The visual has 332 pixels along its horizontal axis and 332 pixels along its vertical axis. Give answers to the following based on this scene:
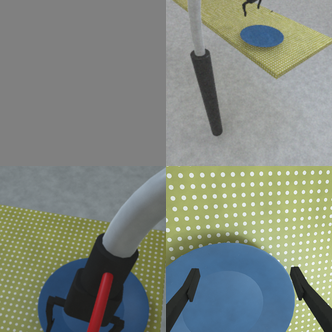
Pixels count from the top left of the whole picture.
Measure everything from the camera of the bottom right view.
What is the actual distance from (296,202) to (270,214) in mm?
48

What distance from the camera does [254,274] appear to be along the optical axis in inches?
10.82

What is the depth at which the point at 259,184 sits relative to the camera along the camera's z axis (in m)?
0.244

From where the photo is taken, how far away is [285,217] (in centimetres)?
26.9

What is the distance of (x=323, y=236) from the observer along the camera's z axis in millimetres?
300

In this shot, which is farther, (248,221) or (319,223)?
(319,223)

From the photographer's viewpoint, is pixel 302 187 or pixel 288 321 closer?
pixel 302 187

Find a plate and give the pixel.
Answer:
(226, 291)

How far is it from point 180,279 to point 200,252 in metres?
0.054

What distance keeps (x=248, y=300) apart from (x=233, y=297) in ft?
0.093

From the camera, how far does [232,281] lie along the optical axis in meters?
0.271

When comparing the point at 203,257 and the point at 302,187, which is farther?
the point at 302,187

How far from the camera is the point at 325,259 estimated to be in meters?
0.314

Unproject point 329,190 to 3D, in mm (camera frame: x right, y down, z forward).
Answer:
(135, -97, 278)

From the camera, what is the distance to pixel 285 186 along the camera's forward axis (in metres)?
0.255

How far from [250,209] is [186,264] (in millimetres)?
125

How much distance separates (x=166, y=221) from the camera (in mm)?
223

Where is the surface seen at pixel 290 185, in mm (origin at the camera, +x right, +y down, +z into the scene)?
(66, -100, 257)
